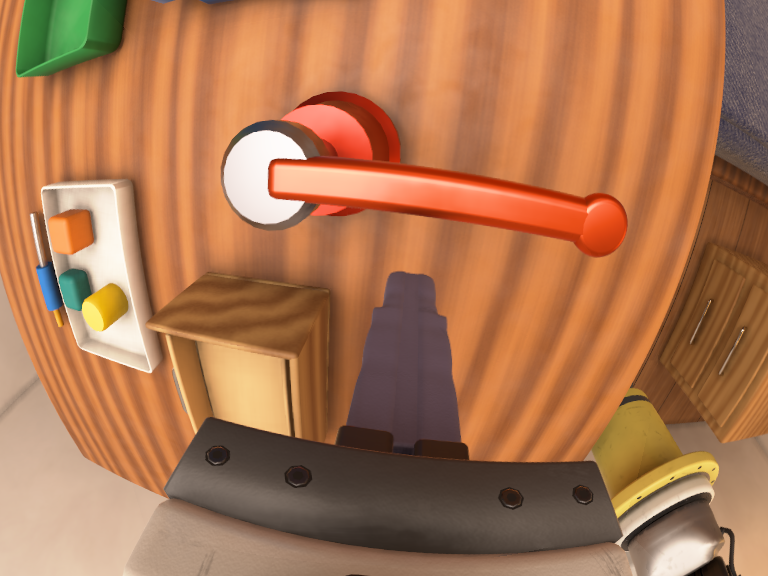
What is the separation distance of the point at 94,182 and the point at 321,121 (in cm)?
25.3

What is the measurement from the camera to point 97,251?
297mm

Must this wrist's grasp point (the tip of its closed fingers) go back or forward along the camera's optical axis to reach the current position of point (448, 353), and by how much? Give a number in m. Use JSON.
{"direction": "back", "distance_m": 0.060}

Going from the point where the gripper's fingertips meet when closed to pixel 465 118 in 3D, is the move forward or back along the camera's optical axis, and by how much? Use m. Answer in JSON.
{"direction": "forward", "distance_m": 0.058}

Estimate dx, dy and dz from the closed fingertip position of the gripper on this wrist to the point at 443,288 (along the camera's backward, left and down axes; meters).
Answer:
(-0.116, -0.036, 0.000)

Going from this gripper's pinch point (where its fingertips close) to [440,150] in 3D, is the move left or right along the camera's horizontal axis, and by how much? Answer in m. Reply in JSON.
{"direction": "right", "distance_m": 0.028}

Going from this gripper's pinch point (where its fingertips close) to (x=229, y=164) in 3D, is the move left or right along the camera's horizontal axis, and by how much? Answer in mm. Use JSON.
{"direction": "left", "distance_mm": 71}

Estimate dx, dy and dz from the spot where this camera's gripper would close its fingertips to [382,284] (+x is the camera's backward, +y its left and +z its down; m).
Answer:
(-0.119, 0.013, -0.003)

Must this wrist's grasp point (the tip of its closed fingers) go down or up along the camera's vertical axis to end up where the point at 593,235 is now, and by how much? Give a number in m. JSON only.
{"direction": "up", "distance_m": 0.020}

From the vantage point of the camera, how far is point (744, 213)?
0.869 m

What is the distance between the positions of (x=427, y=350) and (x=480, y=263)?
7.08 inches

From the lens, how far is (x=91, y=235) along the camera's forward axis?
0.281m

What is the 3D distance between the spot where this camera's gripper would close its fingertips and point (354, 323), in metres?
0.146

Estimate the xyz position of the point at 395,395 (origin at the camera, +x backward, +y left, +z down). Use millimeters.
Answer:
(-89, -3, 28)

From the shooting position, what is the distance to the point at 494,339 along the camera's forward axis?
11.81 inches

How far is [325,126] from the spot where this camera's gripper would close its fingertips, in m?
0.099

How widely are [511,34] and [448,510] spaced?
0.272 meters

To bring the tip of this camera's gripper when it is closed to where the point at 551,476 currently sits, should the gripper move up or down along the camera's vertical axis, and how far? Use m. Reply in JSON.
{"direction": "down", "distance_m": 0.035}

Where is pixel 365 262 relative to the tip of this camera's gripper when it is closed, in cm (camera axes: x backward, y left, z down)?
(-11.2, 2.7, -2.1)

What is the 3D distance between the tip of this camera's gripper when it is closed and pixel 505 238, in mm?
130
